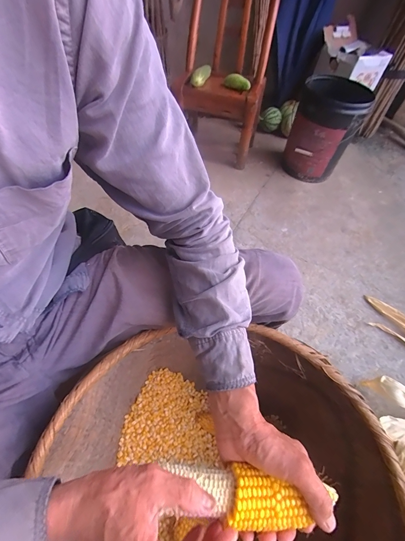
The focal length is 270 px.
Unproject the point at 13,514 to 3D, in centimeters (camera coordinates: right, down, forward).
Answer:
(-15.6, 20.2, 22.2)

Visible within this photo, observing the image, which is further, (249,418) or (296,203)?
(296,203)

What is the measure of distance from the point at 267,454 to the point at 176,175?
0.977 feet

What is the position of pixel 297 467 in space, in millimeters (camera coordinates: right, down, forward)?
(90, 187, 256)

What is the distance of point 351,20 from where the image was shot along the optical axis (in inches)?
60.40

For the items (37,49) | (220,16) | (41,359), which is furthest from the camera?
(220,16)

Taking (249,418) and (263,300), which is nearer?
(249,418)

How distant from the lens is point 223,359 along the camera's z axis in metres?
0.303

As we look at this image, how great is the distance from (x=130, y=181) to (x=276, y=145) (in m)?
1.485

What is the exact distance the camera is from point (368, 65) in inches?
57.13

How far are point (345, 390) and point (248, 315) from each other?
0.205 m

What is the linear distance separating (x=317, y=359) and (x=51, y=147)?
42.7cm

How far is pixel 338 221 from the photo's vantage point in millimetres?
1193

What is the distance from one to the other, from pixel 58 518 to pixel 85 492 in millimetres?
24

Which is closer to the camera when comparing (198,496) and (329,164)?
(198,496)

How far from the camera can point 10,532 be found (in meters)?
0.217

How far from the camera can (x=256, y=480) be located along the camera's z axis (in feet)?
0.891

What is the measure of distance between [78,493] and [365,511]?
43.1 centimetres

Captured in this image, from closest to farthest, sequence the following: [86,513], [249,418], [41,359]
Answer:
1. [86,513]
2. [249,418]
3. [41,359]

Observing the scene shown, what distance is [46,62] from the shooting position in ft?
0.573

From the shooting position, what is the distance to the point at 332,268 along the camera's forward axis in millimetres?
1036

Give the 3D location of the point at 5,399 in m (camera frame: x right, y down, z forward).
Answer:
(-0.259, 0.170, 0.352)

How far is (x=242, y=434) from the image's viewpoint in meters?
0.276
